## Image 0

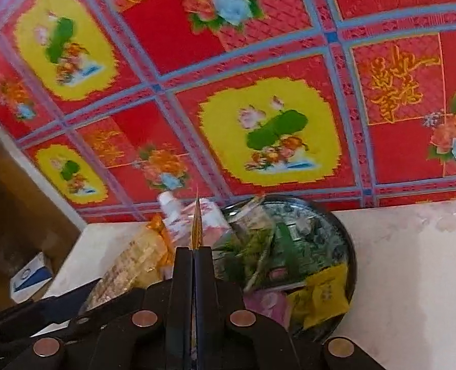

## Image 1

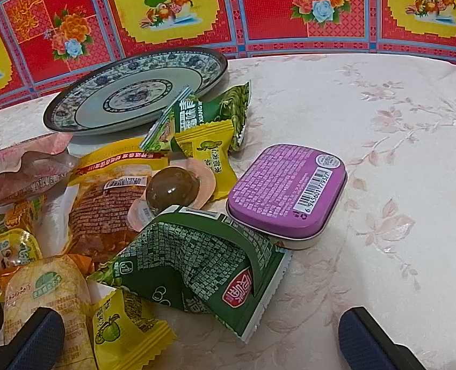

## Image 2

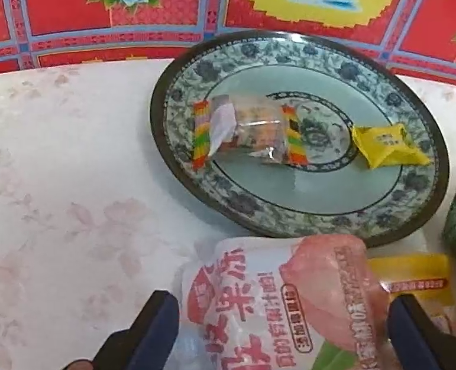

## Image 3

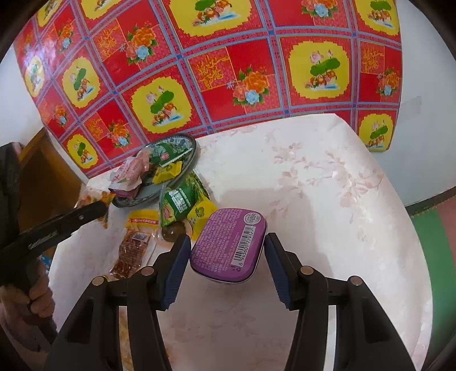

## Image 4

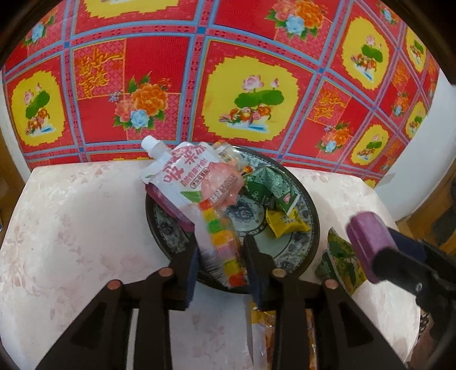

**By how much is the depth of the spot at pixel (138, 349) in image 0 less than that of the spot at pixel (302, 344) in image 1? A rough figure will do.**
4 centimeters

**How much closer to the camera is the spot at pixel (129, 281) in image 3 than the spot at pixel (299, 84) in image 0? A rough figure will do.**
15 centimeters

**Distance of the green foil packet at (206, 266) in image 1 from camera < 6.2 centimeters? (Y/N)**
N

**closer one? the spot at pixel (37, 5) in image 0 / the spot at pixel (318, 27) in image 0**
The spot at pixel (318, 27) in image 0

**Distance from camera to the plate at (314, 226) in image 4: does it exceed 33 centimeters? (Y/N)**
N

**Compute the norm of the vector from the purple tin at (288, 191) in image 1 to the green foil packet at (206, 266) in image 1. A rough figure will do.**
About 6 centimeters

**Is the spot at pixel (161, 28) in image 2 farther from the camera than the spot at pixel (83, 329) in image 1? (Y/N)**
Y

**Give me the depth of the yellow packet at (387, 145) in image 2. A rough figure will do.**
About 19 centimeters

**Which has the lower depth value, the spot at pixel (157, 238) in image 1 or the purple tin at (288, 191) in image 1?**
The spot at pixel (157, 238) in image 1

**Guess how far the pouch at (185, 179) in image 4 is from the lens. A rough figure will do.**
About 13 centimeters

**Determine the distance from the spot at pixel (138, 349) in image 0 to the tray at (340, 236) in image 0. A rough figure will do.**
About 20 centimeters

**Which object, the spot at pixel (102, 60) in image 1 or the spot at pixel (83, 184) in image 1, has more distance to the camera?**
The spot at pixel (102, 60) in image 1

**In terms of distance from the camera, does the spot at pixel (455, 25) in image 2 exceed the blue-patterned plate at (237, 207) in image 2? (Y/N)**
Y

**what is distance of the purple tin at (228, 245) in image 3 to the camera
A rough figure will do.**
About 11 centimeters

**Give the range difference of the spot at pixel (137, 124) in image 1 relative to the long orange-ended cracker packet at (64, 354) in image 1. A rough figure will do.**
About 13 centimeters

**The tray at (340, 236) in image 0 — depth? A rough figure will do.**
About 24 centimeters

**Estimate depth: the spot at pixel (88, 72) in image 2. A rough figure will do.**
About 23 centimeters

